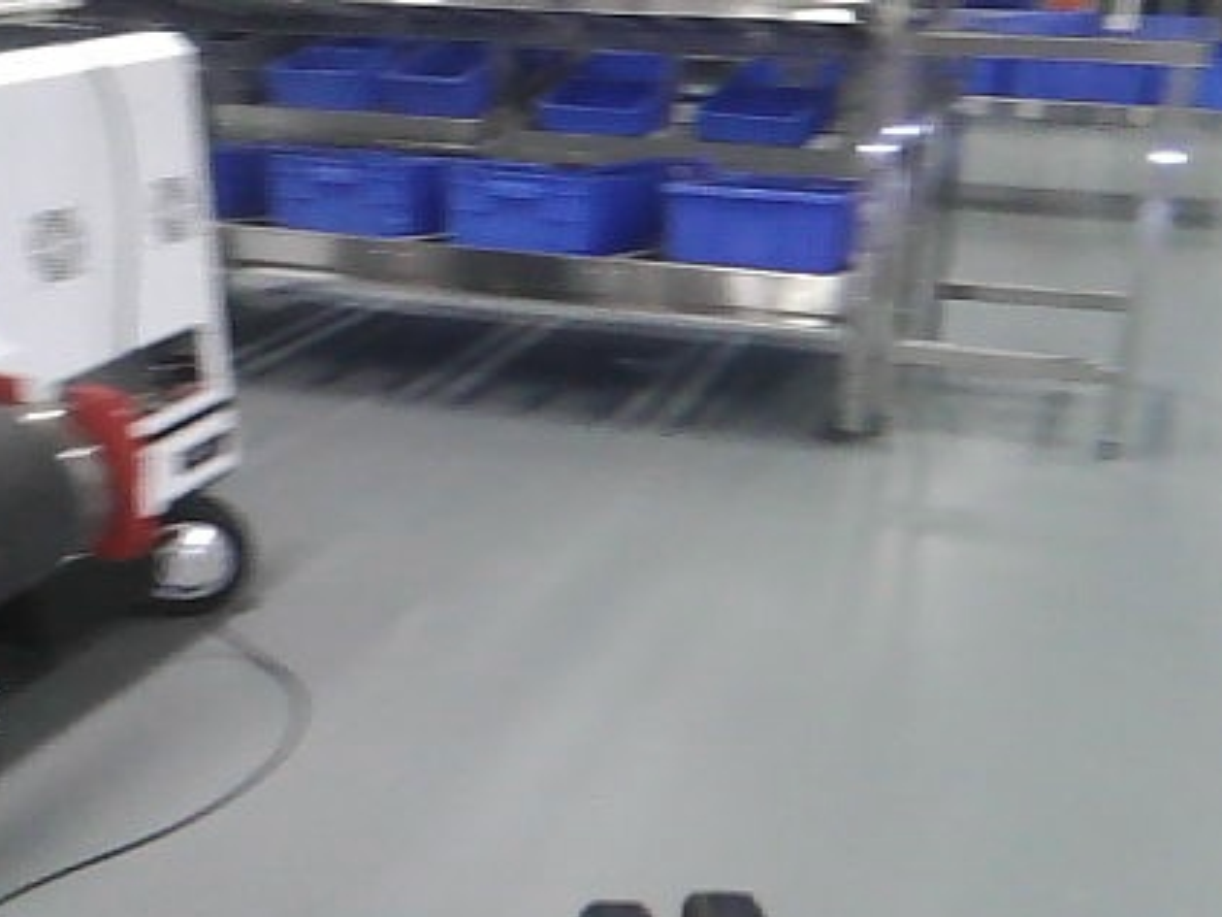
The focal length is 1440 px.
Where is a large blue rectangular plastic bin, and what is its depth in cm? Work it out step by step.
Position in the image: (728, 219)
Endpoints: (668, 217), (854, 228)
Span in the image = √((854 - 668)² + (228 - 217)²) = 186 px
Real span ≈ 36.5 cm
Depth = focal length · real span / span in the image = 1440 · 36.5 / 186 = 282.6 cm
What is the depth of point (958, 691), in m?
2.085
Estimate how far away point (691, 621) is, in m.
2.275
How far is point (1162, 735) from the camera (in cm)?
197.8
